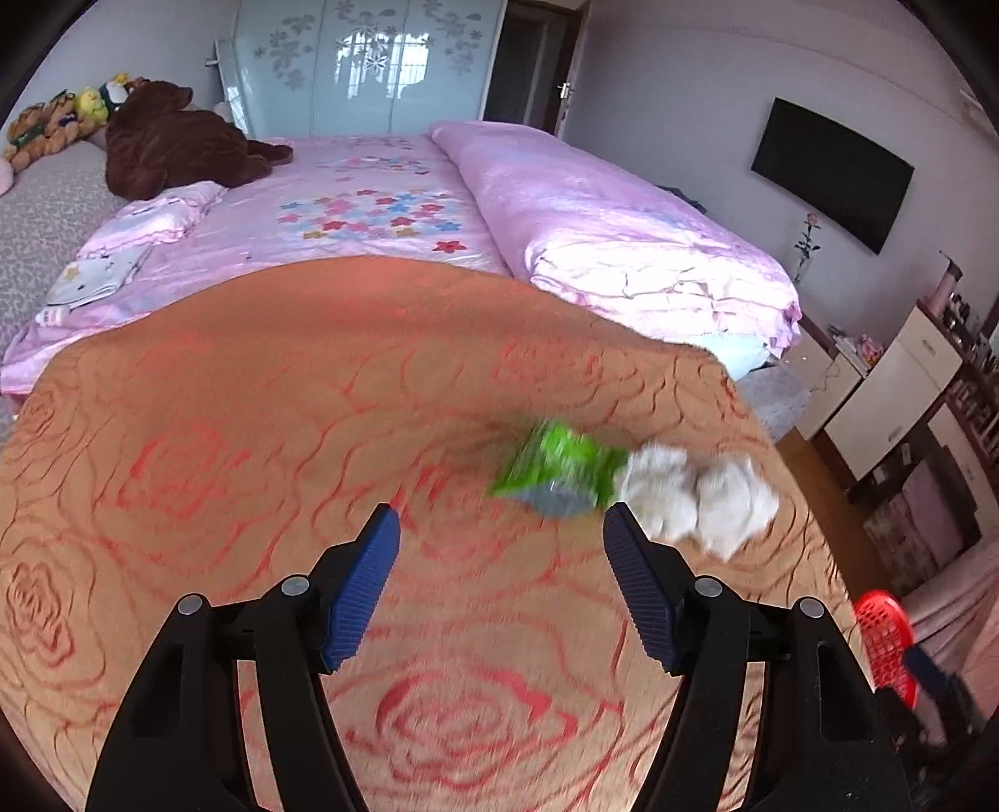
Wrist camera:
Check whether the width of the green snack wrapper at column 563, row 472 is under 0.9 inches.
No
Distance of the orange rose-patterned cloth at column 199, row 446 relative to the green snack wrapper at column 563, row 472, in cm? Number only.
18.1
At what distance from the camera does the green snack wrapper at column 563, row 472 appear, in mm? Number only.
162
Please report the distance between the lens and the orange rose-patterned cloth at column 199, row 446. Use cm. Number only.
15.3
